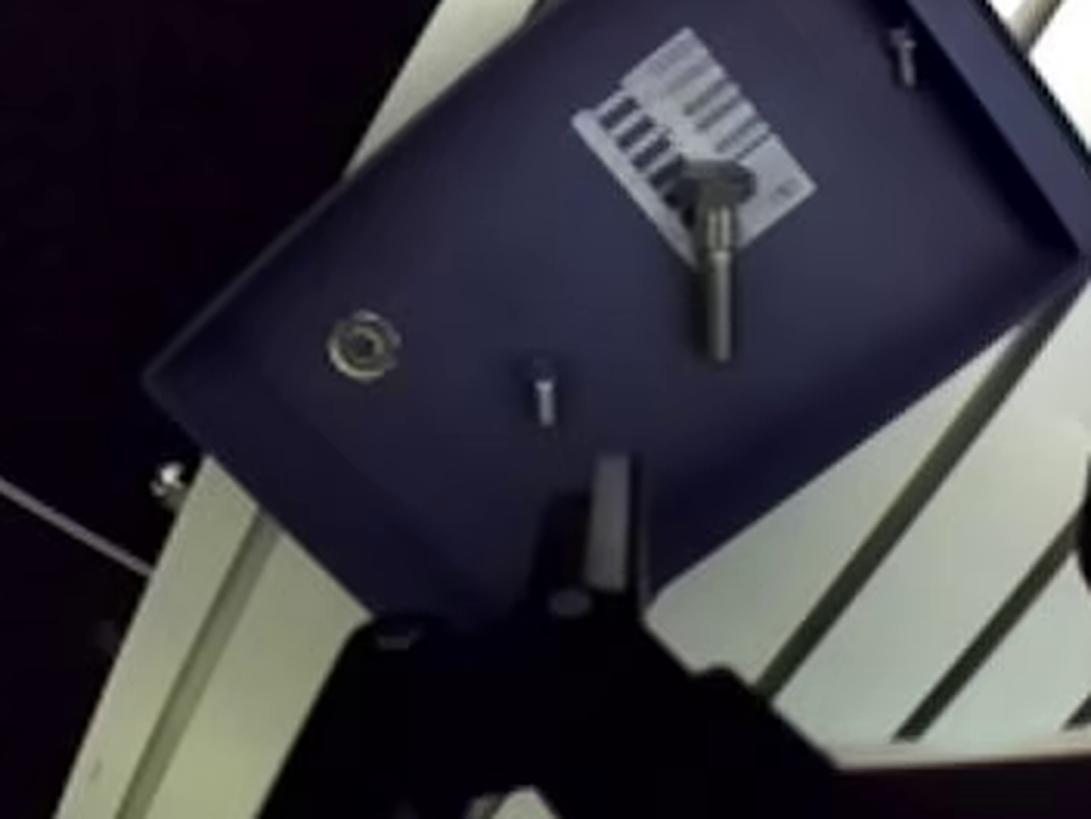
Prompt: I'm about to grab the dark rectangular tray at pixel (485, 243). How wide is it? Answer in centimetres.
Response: 12.6 centimetres or so.

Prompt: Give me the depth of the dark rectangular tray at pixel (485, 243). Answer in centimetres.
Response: 28.8 centimetres from the camera.

